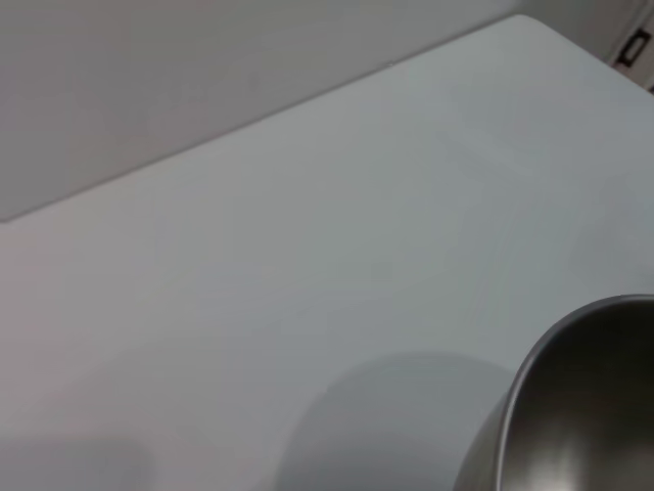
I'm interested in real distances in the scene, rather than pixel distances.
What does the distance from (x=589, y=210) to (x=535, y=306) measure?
13.5 cm

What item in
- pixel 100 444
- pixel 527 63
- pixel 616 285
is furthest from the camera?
pixel 527 63

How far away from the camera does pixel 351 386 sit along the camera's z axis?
1.140ft

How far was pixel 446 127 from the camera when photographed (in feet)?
1.78

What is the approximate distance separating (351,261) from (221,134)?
139mm

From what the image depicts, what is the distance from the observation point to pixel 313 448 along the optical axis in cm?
31.8

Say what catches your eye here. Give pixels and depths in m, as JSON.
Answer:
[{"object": "table", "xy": [306, 257], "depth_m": 0.403}]

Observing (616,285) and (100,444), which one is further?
(616,285)

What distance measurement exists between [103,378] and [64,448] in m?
0.04

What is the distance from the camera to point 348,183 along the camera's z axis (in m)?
0.46

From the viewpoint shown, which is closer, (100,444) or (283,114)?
(100,444)

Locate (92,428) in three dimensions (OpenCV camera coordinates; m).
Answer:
(-0.108, 0.086, 0.299)

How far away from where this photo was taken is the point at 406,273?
415mm

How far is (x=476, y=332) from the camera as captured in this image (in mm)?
396

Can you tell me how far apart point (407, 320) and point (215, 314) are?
119mm

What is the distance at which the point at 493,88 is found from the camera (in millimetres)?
605

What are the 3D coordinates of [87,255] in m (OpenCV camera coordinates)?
(-0.135, 0.004, 0.363)

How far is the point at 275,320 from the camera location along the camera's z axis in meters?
0.36
